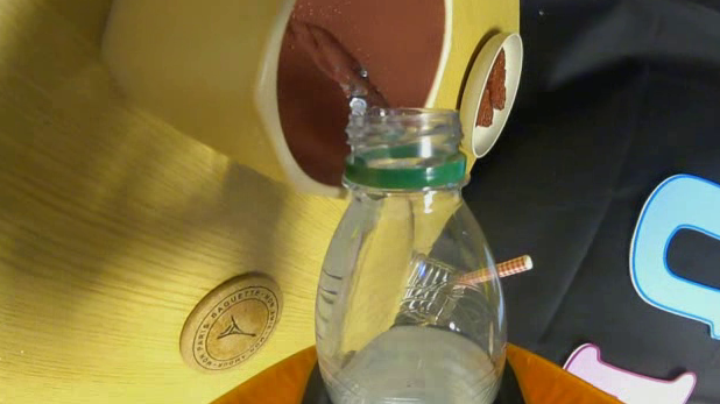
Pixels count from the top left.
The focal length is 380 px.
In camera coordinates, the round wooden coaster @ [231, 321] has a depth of twenty-four centimetres.
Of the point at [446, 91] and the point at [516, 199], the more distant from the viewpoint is the point at [516, 199].
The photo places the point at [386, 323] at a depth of nine centimetres.
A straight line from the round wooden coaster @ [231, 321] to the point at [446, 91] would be thirty-four centimetres long.
